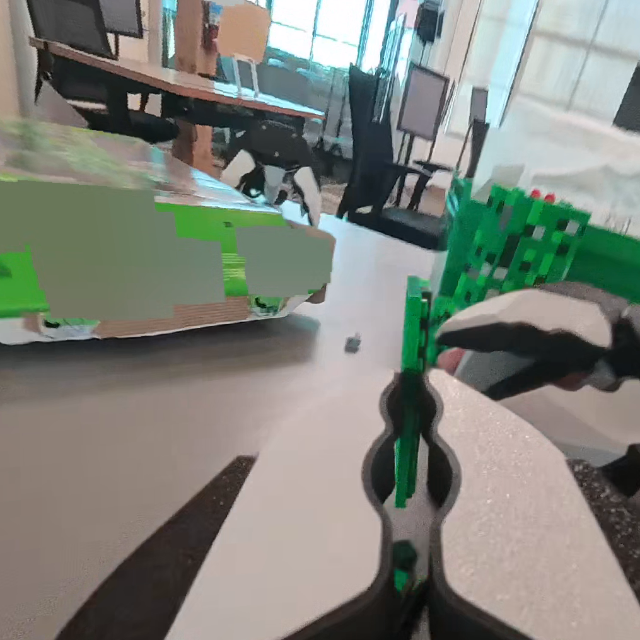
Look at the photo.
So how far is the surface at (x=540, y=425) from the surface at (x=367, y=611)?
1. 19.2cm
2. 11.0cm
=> 2. 11.0cm
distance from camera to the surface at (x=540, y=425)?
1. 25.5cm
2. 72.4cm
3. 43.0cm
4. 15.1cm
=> 4. 15.1cm
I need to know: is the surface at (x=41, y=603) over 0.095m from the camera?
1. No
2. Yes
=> 2. Yes
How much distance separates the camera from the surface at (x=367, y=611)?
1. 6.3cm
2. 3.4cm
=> 1. 6.3cm
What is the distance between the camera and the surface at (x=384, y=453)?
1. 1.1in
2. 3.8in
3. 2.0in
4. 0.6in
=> 2. 3.8in
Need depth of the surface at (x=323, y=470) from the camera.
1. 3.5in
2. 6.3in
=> 1. 3.5in
